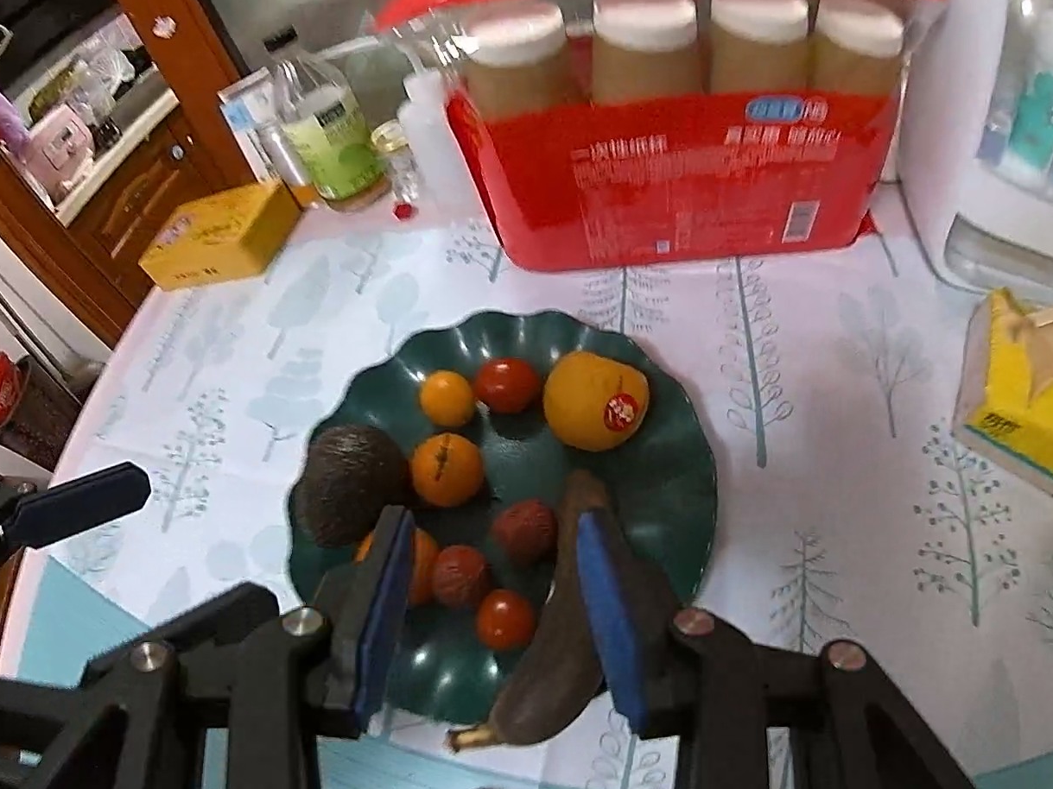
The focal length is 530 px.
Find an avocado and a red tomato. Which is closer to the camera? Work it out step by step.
Avocado: at (356, 465), depth ≈ 27.0 cm
Red tomato: at (504, 383), depth ≈ 30.7 cm
Comparison: 27.0 < 30.7
Closer to the camera: avocado
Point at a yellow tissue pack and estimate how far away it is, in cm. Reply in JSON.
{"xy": [226, 235], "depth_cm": 46.2}
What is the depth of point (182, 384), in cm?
43.0
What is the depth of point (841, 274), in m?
0.319
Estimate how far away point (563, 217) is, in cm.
32.4
